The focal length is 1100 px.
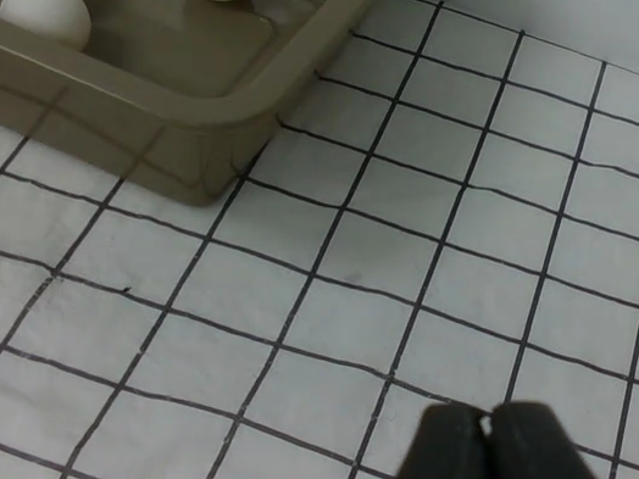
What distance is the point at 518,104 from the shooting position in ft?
1.820

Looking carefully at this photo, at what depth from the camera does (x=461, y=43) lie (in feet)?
1.900

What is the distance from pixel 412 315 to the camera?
0.465 m

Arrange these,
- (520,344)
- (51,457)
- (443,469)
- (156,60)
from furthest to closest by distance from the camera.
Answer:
(156,60), (520,344), (51,457), (443,469)

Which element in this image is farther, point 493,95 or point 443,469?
point 493,95

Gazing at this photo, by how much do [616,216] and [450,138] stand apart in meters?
0.089

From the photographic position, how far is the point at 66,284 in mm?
460

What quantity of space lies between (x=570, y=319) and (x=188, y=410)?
166 millimetres

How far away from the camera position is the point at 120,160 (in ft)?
1.587

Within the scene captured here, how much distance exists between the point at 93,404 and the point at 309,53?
0.508 ft

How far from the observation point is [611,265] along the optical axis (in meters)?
0.494

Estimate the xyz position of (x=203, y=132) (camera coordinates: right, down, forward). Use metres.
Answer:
(-0.042, -0.039, 0.406)

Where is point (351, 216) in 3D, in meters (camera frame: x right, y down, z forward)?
(0.014, -0.010, 0.497)

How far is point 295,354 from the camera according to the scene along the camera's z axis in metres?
0.448

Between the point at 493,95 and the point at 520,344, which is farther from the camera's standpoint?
the point at 493,95

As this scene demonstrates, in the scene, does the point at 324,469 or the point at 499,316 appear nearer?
the point at 324,469

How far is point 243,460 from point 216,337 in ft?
0.183

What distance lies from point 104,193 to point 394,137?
13.7cm

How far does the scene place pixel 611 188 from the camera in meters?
0.525

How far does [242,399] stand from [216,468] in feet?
0.099

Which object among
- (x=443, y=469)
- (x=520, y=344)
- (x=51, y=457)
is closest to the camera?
(x=443, y=469)

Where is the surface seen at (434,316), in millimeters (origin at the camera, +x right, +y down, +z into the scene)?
(49, 33, 466)

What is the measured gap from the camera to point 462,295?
47.5cm
